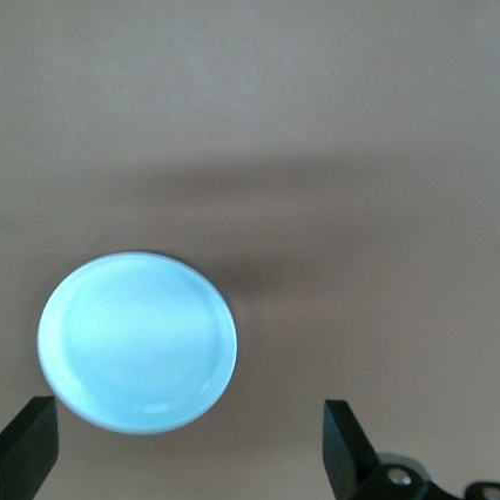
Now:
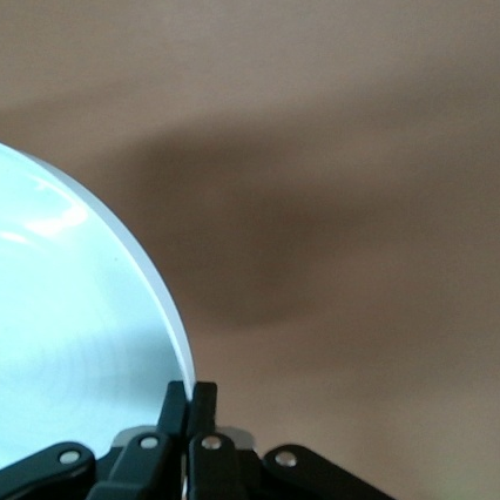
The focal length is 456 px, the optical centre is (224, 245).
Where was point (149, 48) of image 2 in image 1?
[54, 198]
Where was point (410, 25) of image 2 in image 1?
[274, 232]
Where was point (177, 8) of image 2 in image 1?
[87, 173]
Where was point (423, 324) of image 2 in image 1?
[255, 467]
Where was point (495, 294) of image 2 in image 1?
[315, 448]
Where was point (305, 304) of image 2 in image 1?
[156, 438]
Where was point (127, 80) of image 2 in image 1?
[28, 218]
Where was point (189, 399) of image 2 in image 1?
on the gripper
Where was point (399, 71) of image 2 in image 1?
[261, 263]
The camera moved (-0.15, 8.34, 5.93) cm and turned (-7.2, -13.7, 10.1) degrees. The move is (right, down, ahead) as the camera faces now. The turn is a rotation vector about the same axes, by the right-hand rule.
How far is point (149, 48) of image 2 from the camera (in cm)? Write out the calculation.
Match in image 1: (54, 198)
Lens distortion: small
Without the rotation = (54, 198) rotated by (7.2, 13.7, -10.1) degrees = (158, 164)
Shift in y = 164 - 48 = 116 px
Pixels from centre = 164 - 245 = -81 px
Depth = (focal length * move down - pixels from centre * move ahead) / shift = (456 * 8.34 - (-81) * 5.93) / 116 = (3803.04 - (-480.33)) / 116 = 4283.37 / 116 = 36.9 cm
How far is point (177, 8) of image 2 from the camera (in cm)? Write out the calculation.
Match in image 1: (87, 173)
Lens distortion: small
Without the rotation = (87, 173) rotated by (7.2, 13.7, -10.1) degrees = (182, 133)
Shift in y = 133 - 8 = 125 px
Pixels from centre = 133 - 245 = -112 px
Depth = (focal length * move down - pixels from centre * move ahead) / shift = (456 * 8.34 - (-112) * 5.93) / 125 = (3803.04 - (-664.16)) / 125 = 4467.2 / 125 = 35.7 cm
